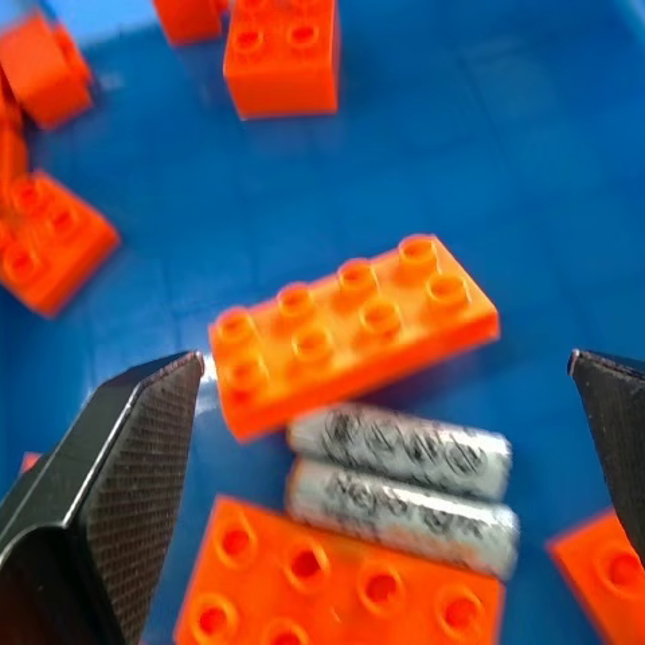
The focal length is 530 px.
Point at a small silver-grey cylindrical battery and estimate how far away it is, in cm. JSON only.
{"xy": [457, 460], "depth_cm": 11.5}
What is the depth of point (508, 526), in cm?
11.0
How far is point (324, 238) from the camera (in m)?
0.15
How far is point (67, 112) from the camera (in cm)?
18.1
